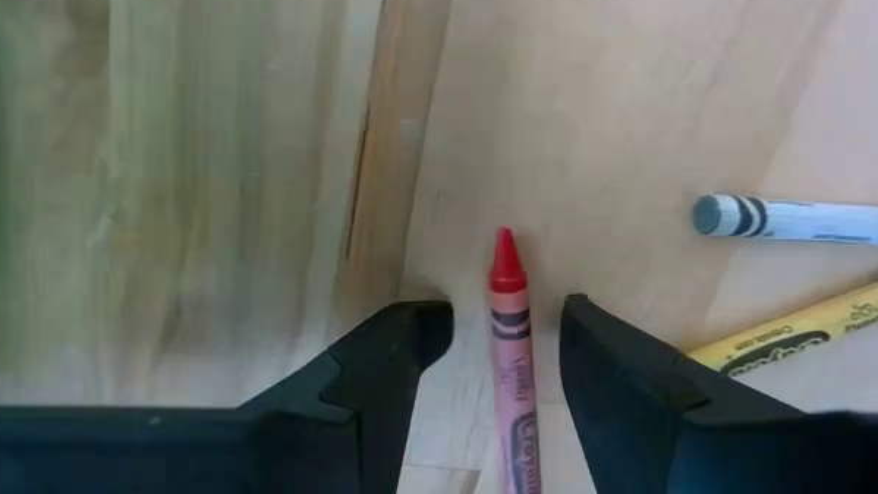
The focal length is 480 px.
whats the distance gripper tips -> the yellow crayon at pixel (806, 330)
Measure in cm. Something like 6.6 cm.
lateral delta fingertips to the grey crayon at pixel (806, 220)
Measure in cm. I'd say 5.9 cm right.
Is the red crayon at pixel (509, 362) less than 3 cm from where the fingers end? yes
